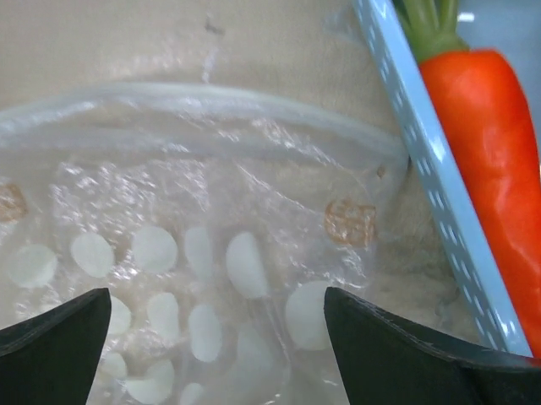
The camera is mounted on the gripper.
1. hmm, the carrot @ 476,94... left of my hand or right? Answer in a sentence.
Relative to the gripper, the carrot @ 476,94 is on the right.
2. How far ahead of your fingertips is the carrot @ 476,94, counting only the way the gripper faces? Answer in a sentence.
Only counting the approach direction, the carrot @ 476,94 is forward of the fingertip plane by 4.5 centimeters.
